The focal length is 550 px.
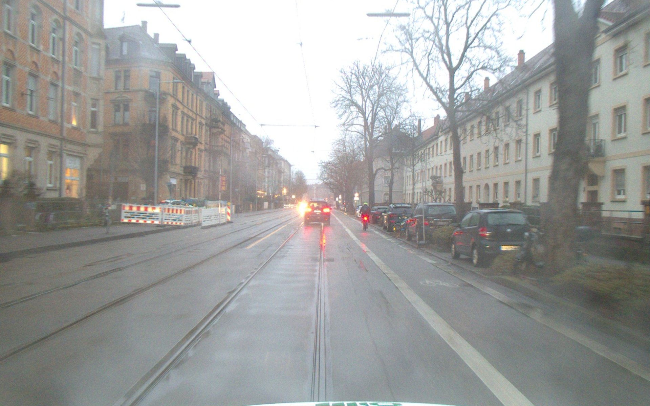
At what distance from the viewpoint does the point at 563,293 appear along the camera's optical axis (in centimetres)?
946

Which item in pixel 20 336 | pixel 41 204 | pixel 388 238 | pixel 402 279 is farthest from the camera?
pixel 388 238

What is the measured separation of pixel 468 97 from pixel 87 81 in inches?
1168

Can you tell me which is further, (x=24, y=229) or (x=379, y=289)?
(x=24, y=229)

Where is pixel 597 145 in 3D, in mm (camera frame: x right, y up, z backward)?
(14965, 2910, -30664)

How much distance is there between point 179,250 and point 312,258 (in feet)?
56.8

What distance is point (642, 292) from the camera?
7583 millimetres

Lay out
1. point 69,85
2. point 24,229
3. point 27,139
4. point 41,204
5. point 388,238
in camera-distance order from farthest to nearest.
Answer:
point 69,85 → point 27,139 → point 388,238 → point 41,204 → point 24,229

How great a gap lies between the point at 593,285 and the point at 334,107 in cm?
4395

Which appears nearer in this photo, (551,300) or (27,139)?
(551,300)

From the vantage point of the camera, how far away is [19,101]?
1194 inches

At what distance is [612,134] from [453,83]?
12658mm

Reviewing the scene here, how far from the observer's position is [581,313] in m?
8.24

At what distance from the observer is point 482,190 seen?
169 feet

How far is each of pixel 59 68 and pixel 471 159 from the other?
38.4m

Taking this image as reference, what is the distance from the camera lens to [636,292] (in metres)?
7.73

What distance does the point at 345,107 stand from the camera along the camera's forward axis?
4985 cm

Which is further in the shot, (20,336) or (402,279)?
(402,279)

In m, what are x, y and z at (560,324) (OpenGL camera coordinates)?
(3.26, -1.69, -7.75)

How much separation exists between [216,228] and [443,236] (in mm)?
15465

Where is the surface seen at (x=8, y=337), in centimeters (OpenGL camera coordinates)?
(-347, -142, -591)

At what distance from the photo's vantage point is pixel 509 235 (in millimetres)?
14484

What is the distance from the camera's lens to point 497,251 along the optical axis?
1448 centimetres
